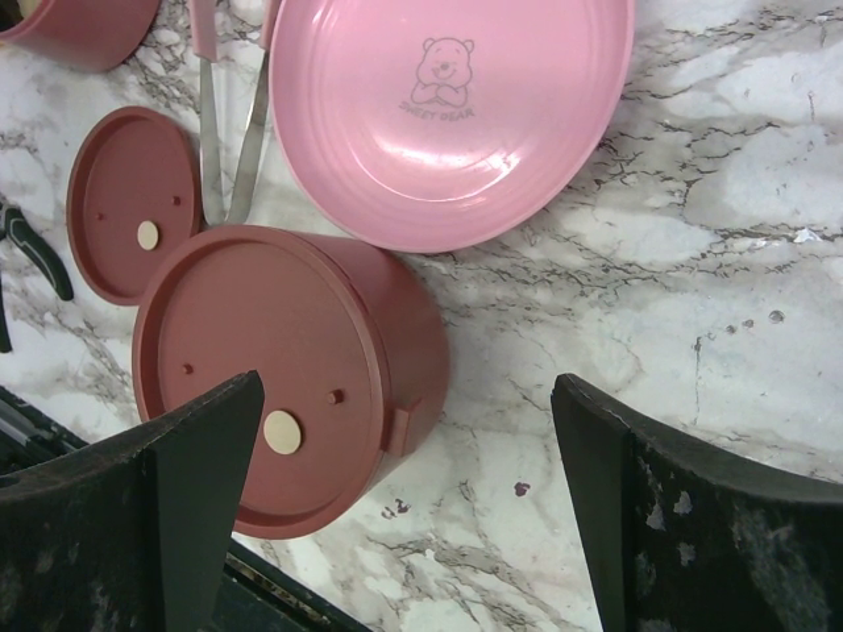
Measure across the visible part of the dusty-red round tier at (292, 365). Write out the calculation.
True size ≈ 14.1 cm
Edge pixels: (188, 241), (385, 474)
Size in the image = √((385 − 188)² + (474 − 241)²) = 305 px
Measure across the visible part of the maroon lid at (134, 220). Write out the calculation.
True size ≈ 14.2 cm
Edge pixels: (134, 107), (134, 303)
Size in the image = 303 − 107 = 196 px
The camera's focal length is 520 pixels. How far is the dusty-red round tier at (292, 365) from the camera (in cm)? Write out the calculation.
Depth = focal length × true size / size in the image = 520 × 14.1 / 305 = 24.0 cm
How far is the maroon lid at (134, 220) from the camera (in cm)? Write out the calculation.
Depth = focal length × true size / size in the image = 520 × 14.2 / 196 = 37.7 cm
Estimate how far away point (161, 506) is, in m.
0.09
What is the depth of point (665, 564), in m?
0.08
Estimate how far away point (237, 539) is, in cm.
38.4
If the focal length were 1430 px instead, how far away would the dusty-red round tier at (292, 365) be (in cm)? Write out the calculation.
Depth = focal length × true size / size in the image = 1430 × 14.1 / 305 = 66.1 cm
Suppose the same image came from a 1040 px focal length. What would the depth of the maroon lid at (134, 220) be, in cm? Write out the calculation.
Depth = focal length × true size / size in the image = 1040 × 14.2 / 196 = 75.3 cm
